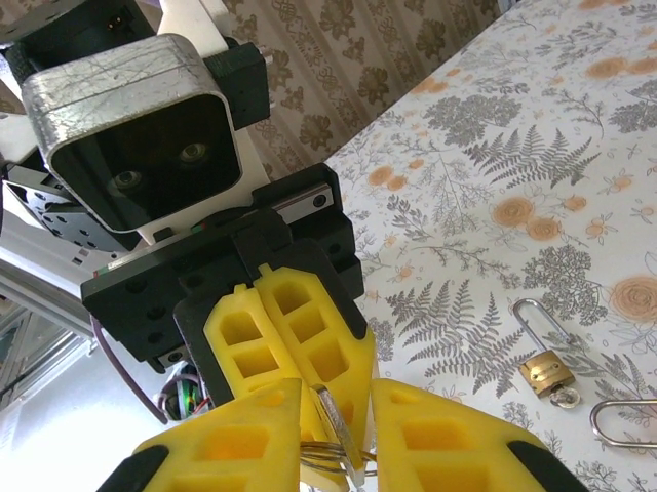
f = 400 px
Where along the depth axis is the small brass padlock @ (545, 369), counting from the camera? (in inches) Approximately 11.8 in
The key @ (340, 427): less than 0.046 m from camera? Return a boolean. False
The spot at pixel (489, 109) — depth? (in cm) Approximately 55.4 cm
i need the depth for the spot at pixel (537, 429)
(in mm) Approximately 288 mm
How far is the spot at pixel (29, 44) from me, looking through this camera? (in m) Approximately 0.143 m
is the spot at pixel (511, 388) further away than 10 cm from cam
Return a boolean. True
